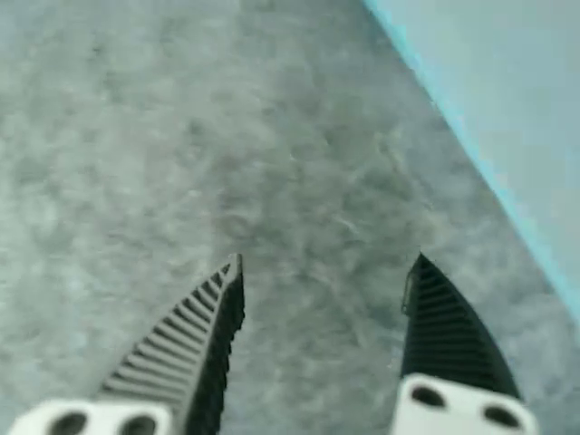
Q1. Guess how far the grey counter at column 182, row 136 is from the lens. I need it in cm.
A1. Depth: 15.7 centimeters.

Q2. Between the spot at column 512, row 328 and the grey counter at column 182, row 136, what's the distance (cm)?
A2. Around 14.4 centimeters.

Q3. Estimate how far from the lens the spot at column 327, row 365 is. I need it in cm.
A3. It's roughly 15.2 centimeters from the lens.

Q4. I'm checking: the spot at column 271, row 76 further than 30 centimeters from the camera? Answer yes or no.
A4. no

Q5. For this image, determine the depth of the spot at column 372, row 19. I need it in cm.
A5. Looks like 16.2 centimeters.

